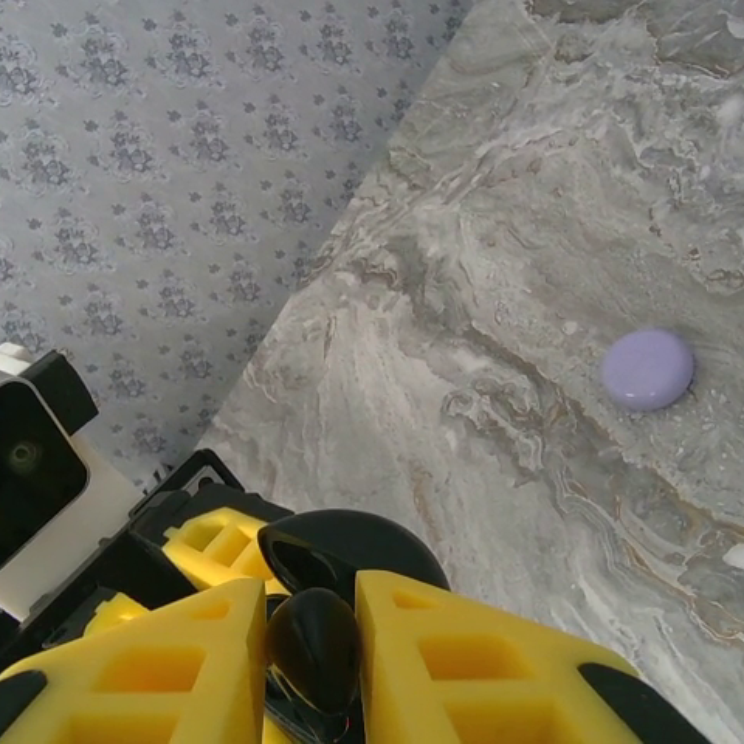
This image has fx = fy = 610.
(1) Which would survive longer if the image were gradually cropped from the right: the black earbud at <313, 636> or the lilac round disc at <648, 368>?
(A) the black earbud (B) the lilac round disc
Solution: (A)
(2) Cutting the photo along a vertical line between the black earbud at <313, 636> and the lilac round disc at <648, 368>, which half, right or left, would the lilac round disc at <648, 368> end up in?
(A) right (B) left
Solution: (A)
(3) Starting a slow downward pan at the top of the picture, which would a viewer see before the other: the black earbud at <313, 636> or the lilac round disc at <648, 368>?
(A) the black earbud (B) the lilac round disc
Solution: (B)
